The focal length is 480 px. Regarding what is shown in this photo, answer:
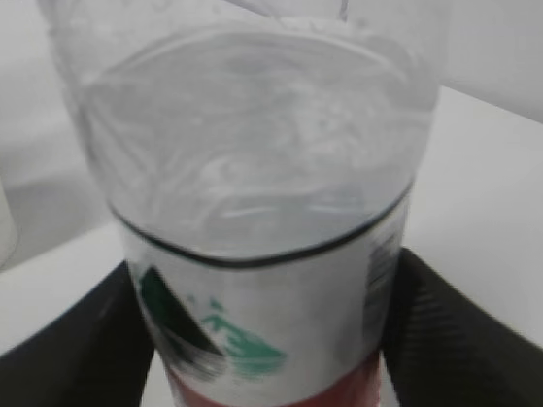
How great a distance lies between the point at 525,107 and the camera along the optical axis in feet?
0.968

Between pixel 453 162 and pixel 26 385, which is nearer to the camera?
pixel 26 385

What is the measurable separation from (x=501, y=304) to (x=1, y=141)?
12.14 inches

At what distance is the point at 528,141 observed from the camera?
27.8cm

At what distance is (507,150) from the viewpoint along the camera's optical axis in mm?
273

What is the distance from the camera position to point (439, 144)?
0.281 meters

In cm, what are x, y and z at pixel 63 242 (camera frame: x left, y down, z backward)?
(10.2, 1.9, -23.7)

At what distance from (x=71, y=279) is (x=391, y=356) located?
0.518ft

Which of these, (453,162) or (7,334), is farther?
(453,162)

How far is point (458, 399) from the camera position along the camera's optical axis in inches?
3.08

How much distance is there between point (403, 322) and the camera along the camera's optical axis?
0.104 meters

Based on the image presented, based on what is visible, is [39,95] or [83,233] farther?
[39,95]

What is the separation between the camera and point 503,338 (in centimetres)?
8.0

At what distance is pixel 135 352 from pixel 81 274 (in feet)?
0.430

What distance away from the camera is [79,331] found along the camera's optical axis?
83mm

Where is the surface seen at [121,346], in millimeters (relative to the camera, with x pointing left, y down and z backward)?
(29, 27, -94)

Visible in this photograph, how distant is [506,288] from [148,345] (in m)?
0.151
